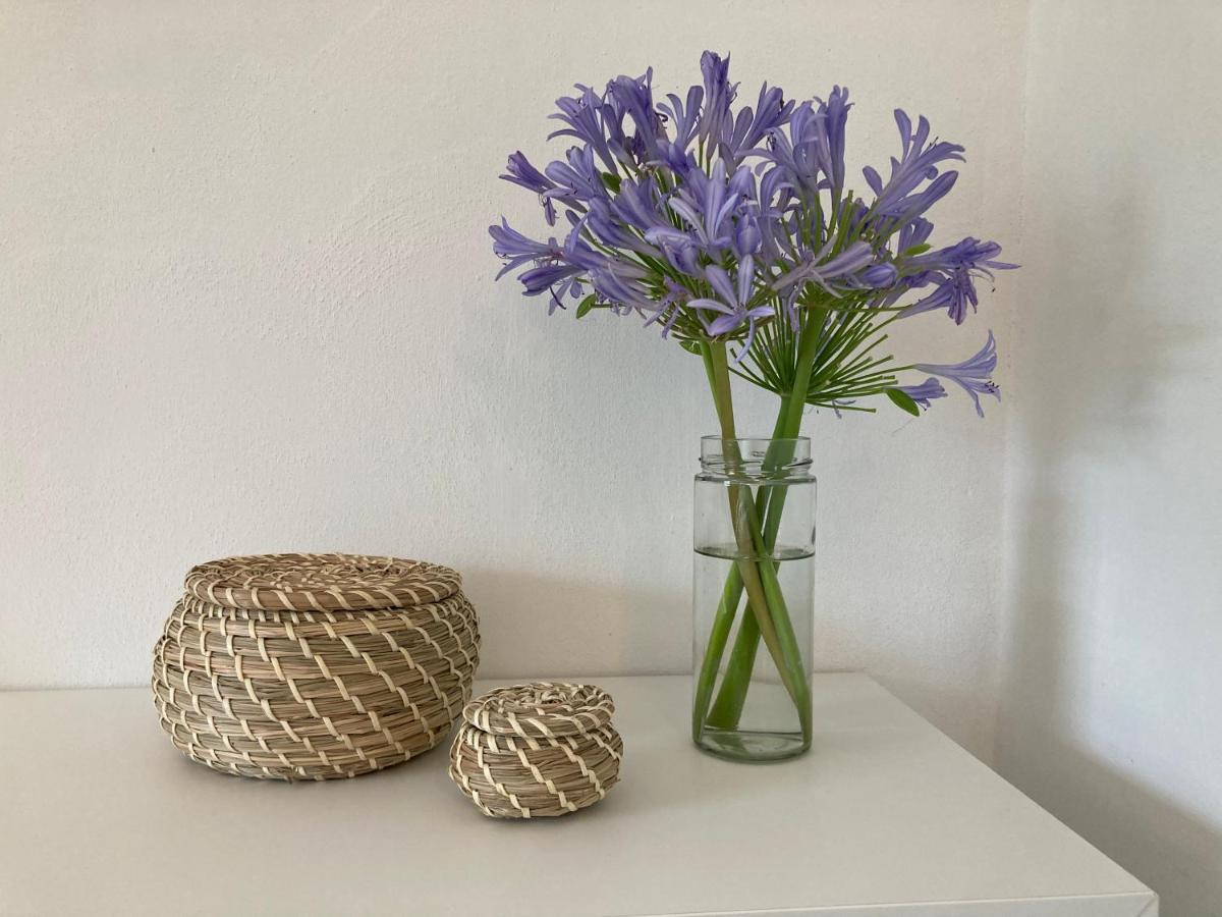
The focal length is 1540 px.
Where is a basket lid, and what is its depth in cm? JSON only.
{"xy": [320, 583], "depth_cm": 83.8}
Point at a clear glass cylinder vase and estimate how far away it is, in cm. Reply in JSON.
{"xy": [753, 598], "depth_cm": 85.2}
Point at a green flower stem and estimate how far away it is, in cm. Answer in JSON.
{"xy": [771, 527], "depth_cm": 85.4}
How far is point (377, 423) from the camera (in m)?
0.98
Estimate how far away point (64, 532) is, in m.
0.97
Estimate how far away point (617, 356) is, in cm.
100.1
